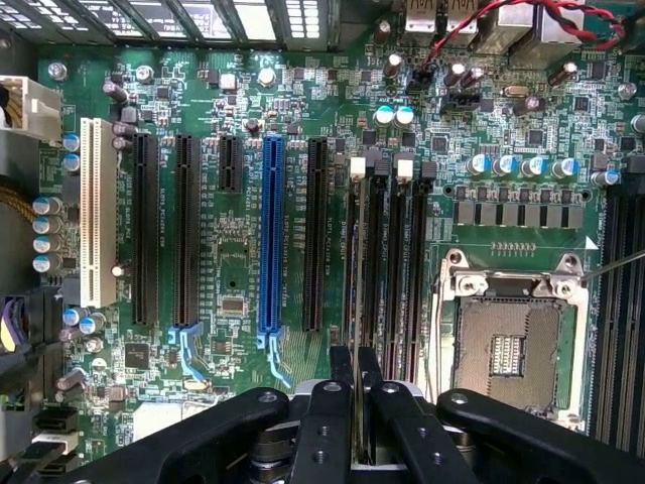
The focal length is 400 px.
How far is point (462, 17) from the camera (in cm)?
17.1
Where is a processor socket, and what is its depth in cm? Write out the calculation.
Location: (510, 347)
Edges: (457, 348), (553, 355)
Size in pixels = sqrt((553 - 457)**2 + (355 - 348)**2) = 96 px
Physical size ~ 4.8 cm
Distance = focal length * physical size / size in pixels = 400 * 4.8 / 96 = 20.0 cm
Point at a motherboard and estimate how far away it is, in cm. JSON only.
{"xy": [243, 252], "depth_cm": 19.4}
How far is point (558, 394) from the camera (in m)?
0.195
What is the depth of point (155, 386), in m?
0.198
